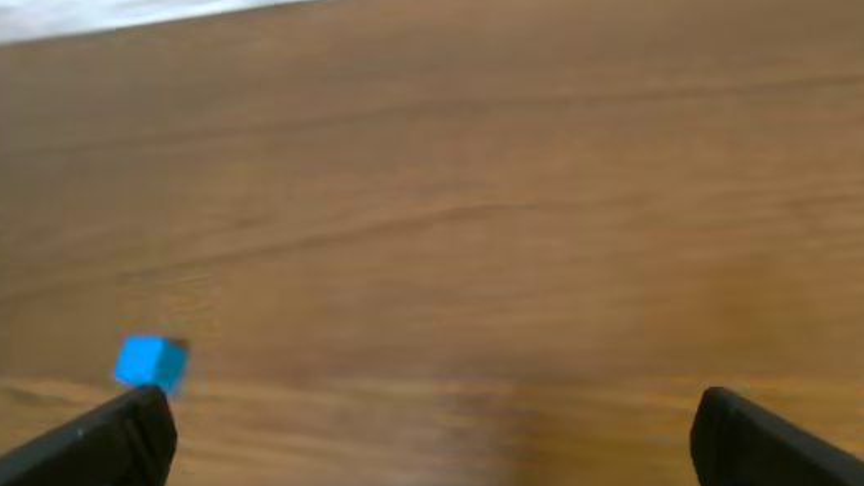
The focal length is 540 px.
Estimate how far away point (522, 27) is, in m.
0.450
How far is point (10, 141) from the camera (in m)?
0.505
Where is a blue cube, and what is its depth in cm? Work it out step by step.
Pixel: (152, 361)
Opposite edges: (121, 354), (183, 370)
Size in the image = sqrt((183 - 121)**2 + (370 - 354)**2) = 64 px
Actual size ~ 3.7 cm
Depth = focal length * actual size / size in the image = 540 * 3.7 / 64 = 31.2 cm
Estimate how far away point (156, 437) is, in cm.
9.6
